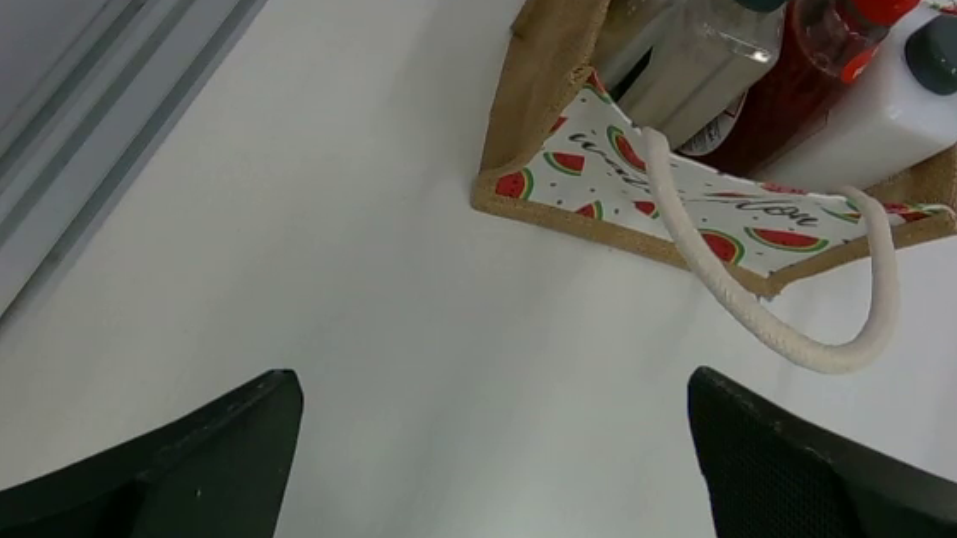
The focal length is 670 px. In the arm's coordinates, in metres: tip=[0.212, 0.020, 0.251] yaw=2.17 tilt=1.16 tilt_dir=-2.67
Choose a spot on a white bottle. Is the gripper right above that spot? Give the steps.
White bottle: pixel (898, 118)
Going straight down, the gripper lands at: (376, 447)
Gap right in the image ≈ 0.218 m
Gap up in the image ≈ 0.144 m
Image right, in the arm's axes = (cos(yaw), sin(yaw)) = (cos(2.17), sin(2.17)) = (-0.564, 0.826)
Image up, in the arm's axes = (-sin(yaw), cos(yaw)) = (-0.826, -0.564)
Move = gap right × image right + gap up × image up = 0.218 × (-0.564, 0.826) + 0.144 × (-0.826, -0.564) = (-0.242, 0.099) m
Goal = tip + move = (0.212, 0.020) + (-0.242, 0.099) = (-0.030, 0.119) m
Length of the move = √((-0.242)² + 0.099²) = 0.261 m
Lined up (within 0.02 m)? 0.261 ≥ 0.02, so no
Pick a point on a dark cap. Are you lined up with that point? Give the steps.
Dark cap: pixel (944, 50)
Going straight down, the gripper lands at: (376, 447)
Gap right in the image ≈ 0.229 m
Gap up in the image ≈ 0.168 m
Image right, in the arm's axes = (cos(yaw), sin(yaw)) = (cos(2.17), sin(2.17)) = (-0.564, 0.826)
Image up, in the arm's axes = (-sin(yaw), cos(yaw)) = (-0.826, -0.564)
Move = gap right × image right + gap up × image up = 0.229 × (-0.564, 0.826) + 0.168 × (-0.826, -0.564) = (-0.268, 0.094) m
Goal = tip + move = (0.212, 0.020) + (-0.268, 0.094) = (-0.056, 0.114) m
Length of the move = √((-0.268)² + 0.094²) = 0.284 m
Lined up (within 0.02 m)? 0.284 ≥ 0.02, so no
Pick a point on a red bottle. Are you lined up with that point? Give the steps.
Red bottle: pixel (838, 24)
Going straight down, the gripper lands at: (376, 447)
Gap right in the image ≈ 0.180 m
Gap up in the image ≈ 0.178 m
Image right, in the arm's axes = (cos(yaw), sin(yaw)) = (cos(2.17), sin(2.17)) = (-0.564, 0.826)
Image up, in the arm's axes = (-sin(yaw), cos(yaw)) = (-0.826, -0.564)
Move = gap right × image right + gap up × image up = 0.180 × (-0.564, 0.826) + 0.178 × (-0.826, -0.564) = (-0.249, 0.048) m
Goal = tip + move = (0.212, 0.020) + (-0.249, 0.048) = (-0.037, 0.068) m
Length of the move = √((-0.249)² + 0.048²) = 0.254 m
Lined up (within 0.02 m)? 0.254 ≥ 0.02, so no
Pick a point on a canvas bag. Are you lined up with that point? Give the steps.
Canvas bag: pixel (568, 166)
Going straight down, the gripper lands at: (376, 447)
Gap right in the image ≈ 0.099 m
Gap up in the image ≈ 0.160 m
Image right, in the arm's axes = (cos(yaw), sin(yaw)) = (cos(2.17), sin(2.17)) = (-0.564, 0.826)
Image up, in the arm's axes = (-sin(yaw), cos(yaw)) = (-0.826, -0.564)
Move = gap right × image right + gap up × image up = 0.099 × (-0.564, 0.826) + 0.160 × (-0.826, -0.564) = (-0.188, -0.008) m
Goal = tip + move = (0.212, 0.020) + (-0.188, -0.008) = (0.024, 0.012) m
Length of the move = √((-0.188)² + (-0.008)²) = 0.188 m
Lined up (within 0.02 m)? 0.188 ≥ 0.02, so no
